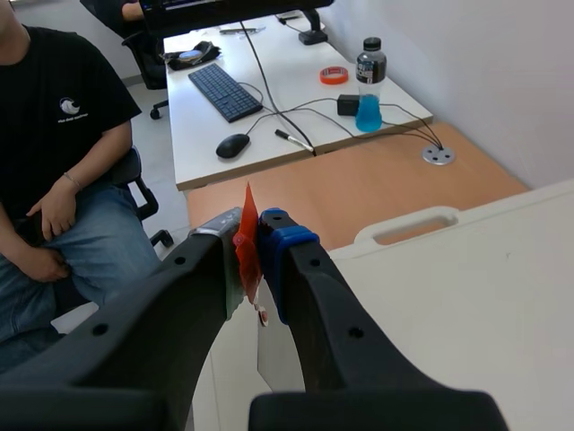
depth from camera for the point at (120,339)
~6.2 cm.

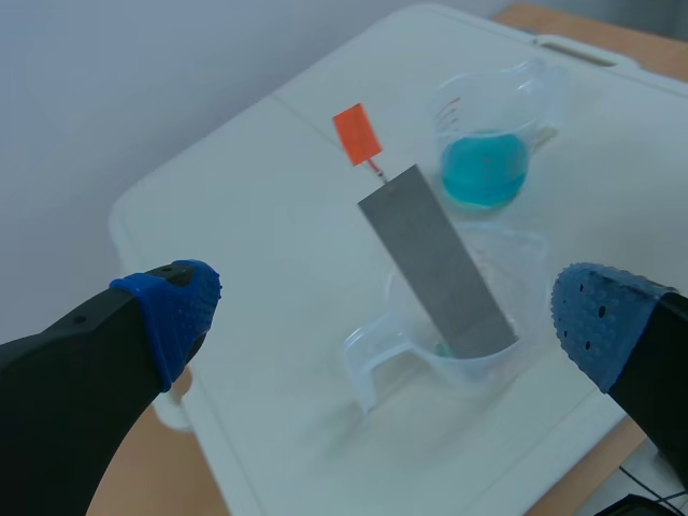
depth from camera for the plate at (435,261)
~28.1 cm.

